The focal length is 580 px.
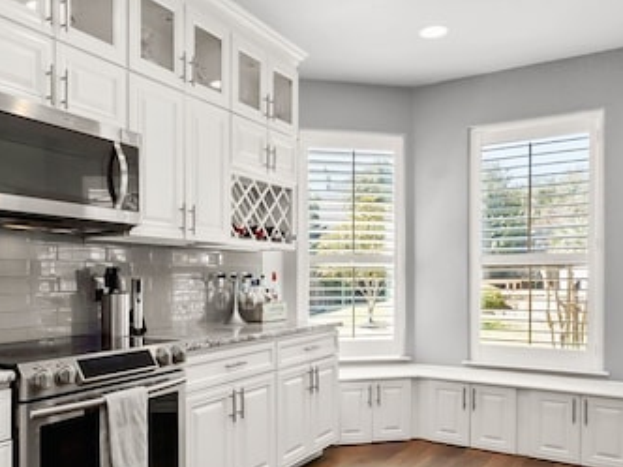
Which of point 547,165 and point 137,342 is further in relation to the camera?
point 547,165

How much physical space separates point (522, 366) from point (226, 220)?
8.55ft

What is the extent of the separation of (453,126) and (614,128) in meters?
1.15

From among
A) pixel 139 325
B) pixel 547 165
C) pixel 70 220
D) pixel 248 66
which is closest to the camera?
pixel 70 220

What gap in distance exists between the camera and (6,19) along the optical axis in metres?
2.23

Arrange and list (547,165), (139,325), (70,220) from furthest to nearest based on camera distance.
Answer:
(547,165) > (139,325) > (70,220)

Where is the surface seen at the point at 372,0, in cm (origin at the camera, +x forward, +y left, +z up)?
(351, -34, 132)

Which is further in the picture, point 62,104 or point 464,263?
point 464,263

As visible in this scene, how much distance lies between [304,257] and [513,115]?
1930 millimetres

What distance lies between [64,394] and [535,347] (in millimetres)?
3563

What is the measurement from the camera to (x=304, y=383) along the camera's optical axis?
3581 mm

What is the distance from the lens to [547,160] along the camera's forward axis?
14.8ft

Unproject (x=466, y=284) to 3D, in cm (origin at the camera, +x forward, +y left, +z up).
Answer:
(470, -123, -42)

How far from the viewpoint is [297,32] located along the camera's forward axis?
12.9ft

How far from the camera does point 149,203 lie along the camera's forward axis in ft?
9.32

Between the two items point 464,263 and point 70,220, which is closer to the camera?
point 70,220

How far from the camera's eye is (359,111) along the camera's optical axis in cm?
490

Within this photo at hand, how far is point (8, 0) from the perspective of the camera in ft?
7.34

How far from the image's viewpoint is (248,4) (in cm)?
352

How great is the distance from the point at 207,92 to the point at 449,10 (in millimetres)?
1546

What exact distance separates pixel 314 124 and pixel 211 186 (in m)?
1.72

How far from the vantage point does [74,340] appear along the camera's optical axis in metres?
2.59

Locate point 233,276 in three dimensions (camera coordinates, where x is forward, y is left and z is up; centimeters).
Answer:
(400, 55, -31)
